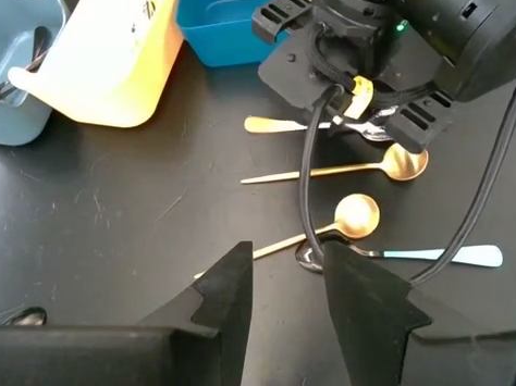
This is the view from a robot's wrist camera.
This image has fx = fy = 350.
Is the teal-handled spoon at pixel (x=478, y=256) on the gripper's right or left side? right
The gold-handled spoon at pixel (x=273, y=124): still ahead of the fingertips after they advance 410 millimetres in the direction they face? no
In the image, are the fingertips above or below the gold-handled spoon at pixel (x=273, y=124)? below
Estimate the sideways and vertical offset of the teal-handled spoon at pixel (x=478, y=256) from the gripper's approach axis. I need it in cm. right by 17.4 centimetres / down by 9.1 centimetres
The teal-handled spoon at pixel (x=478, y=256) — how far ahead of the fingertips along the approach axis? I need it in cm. 15.8 centimetres
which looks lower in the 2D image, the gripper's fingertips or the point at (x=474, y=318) the point at (x=474, y=318)
